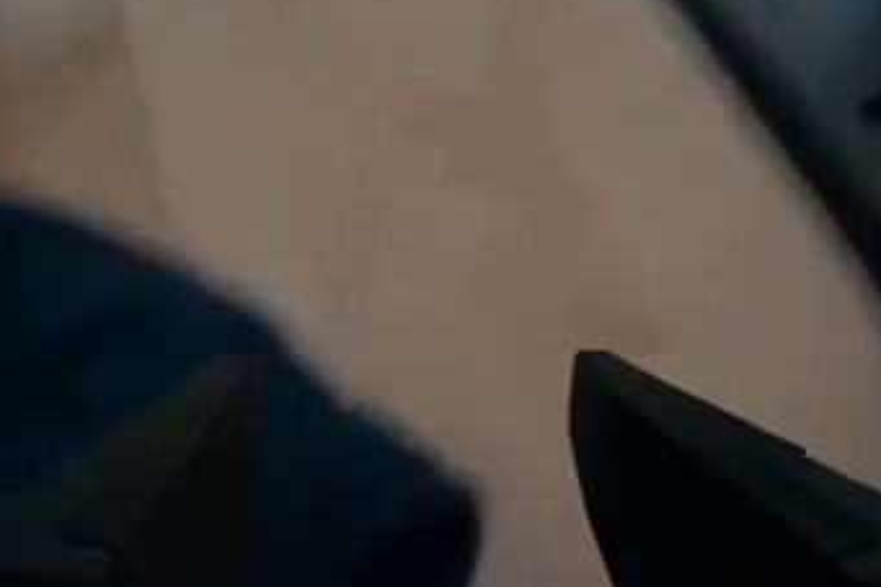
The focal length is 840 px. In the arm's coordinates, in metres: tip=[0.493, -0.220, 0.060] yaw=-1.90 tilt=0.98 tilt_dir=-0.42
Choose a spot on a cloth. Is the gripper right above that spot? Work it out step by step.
Cloth: pixel (378, 554)
Where the gripper would land: (383, 505)
Error right in the image ≈ -0.001 m
Error up in the image ≈ -0.007 m
Image right, in the arm's axes = (cos(yaw), sin(yaw)) = (cos(-1.90), sin(-1.90)) = (-0.323, -0.946)
Image up, in the arm's axes = (-sin(yaw), cos(yaw)) = (0.946, -0.323)
Move = error right × image right + error up × image up = -0.001 × (-0.323, -0.946) + (-0.007) × (0.946, -0.323) = (-0.006, 0.003) m
Target = tip + move = (0.493, -0.220) + (-0.006, 0.003) = (0.487, -0.217) m
Distance to move = √((-0.006)² + 0.003²) = 0.007 m
Lined up (within 0.02 m)? 0.007 < 0.02, so yes
